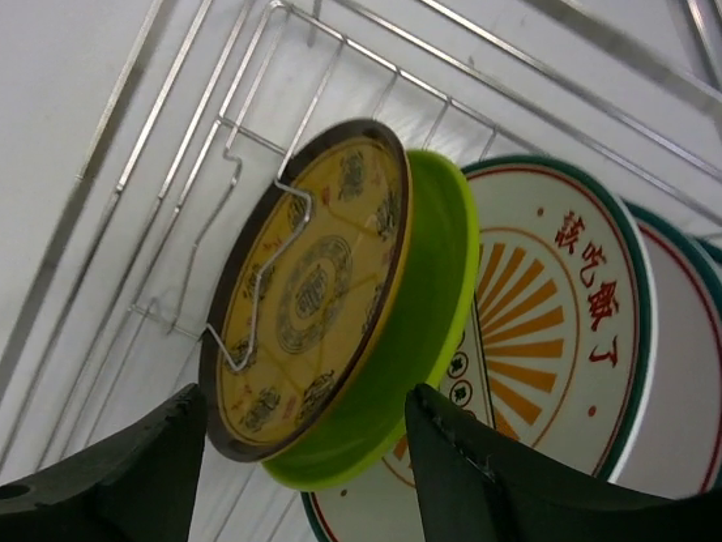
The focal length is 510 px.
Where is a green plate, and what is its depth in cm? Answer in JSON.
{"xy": [413, 353], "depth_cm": 16.5}
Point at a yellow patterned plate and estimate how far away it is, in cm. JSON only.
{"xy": [325, 294], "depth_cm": 20.9}
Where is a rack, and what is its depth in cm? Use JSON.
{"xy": [135, 323], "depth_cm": 29.8}
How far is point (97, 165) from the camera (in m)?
0.28
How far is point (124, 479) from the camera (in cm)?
8.3
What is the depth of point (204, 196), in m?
0.28
